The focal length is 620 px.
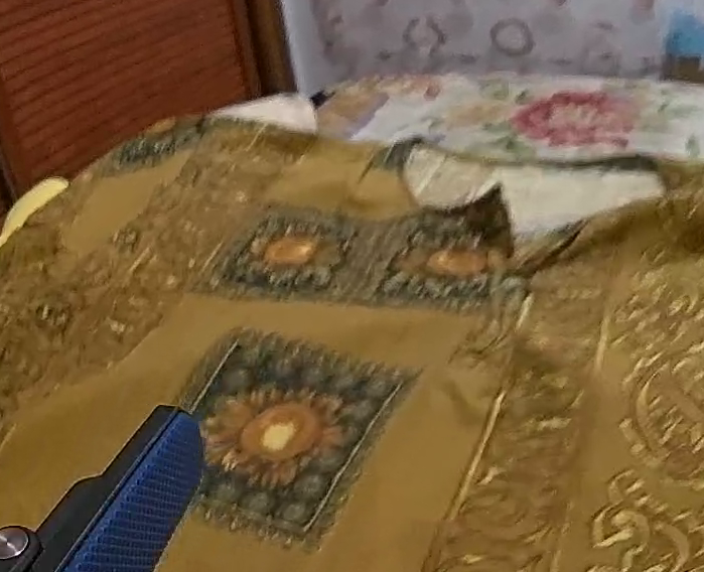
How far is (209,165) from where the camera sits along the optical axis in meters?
0.43

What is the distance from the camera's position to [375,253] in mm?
359

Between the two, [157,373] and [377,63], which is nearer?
[157,373]

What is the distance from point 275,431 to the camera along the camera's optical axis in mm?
258

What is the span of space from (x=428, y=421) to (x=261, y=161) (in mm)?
268

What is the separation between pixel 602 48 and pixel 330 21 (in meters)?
1.04

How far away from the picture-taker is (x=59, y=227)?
0.41 metres

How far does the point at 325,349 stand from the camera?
0.966 ft

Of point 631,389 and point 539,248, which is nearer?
point 631,389

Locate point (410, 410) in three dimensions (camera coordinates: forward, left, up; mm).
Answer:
(250, -23, -51)

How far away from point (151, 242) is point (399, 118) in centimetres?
101.5

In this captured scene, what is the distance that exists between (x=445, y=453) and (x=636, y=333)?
105 mm

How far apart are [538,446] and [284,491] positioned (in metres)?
0.10

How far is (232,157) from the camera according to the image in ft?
1.45

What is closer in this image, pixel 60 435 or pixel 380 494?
pixel 380 494

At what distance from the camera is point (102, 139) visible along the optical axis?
1.05 m

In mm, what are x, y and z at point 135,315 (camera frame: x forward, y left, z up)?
(350, 128, -19)

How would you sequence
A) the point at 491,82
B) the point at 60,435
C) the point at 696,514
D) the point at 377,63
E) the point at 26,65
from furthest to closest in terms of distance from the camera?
the point at 377,63, the point at 491,82, the point at 26,65, the point at 60,435, the point at 696,514

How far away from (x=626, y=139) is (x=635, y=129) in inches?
2.12

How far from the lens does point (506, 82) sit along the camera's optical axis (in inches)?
56.38

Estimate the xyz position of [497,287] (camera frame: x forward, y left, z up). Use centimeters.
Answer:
(30.4, -7.2, -0.1)

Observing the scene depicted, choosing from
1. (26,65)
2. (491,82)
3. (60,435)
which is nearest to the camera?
(60,435)

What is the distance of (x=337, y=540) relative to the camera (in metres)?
0.21
